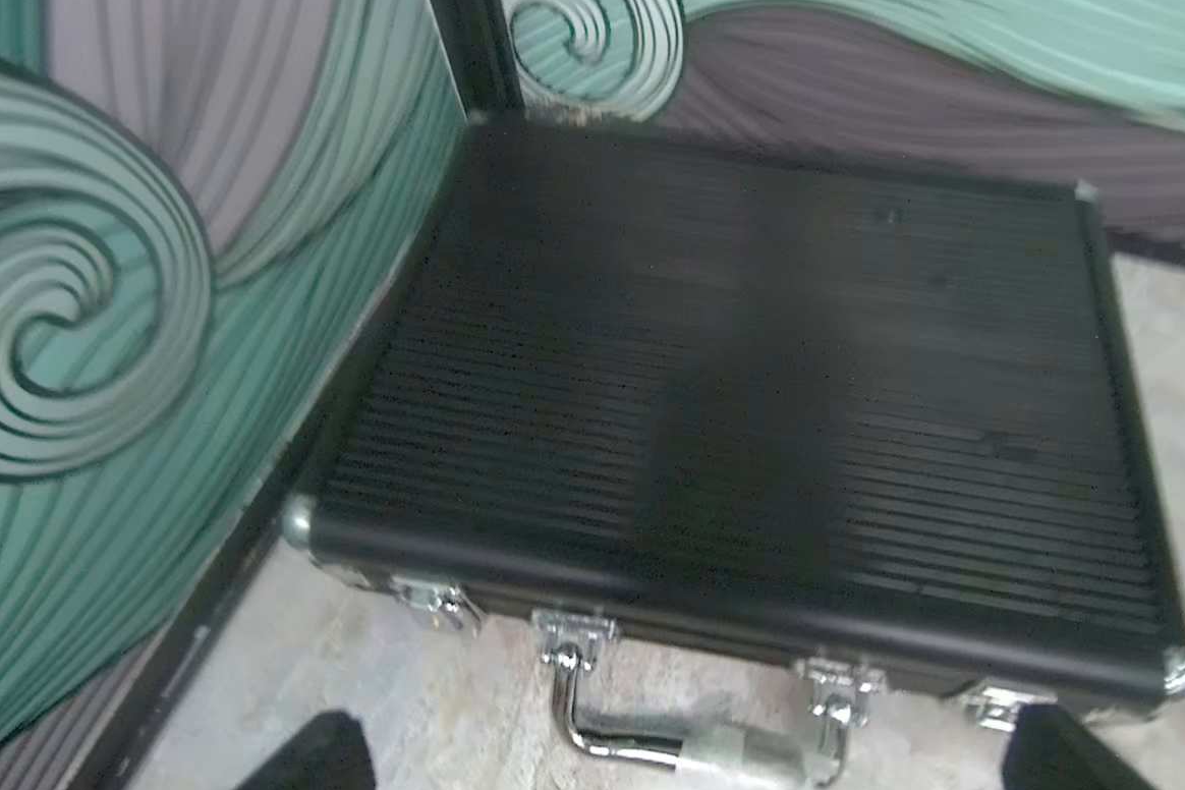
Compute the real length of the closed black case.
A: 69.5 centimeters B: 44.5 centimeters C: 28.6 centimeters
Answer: C
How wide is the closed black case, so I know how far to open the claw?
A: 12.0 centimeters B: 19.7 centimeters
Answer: B
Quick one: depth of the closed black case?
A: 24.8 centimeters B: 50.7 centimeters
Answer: A
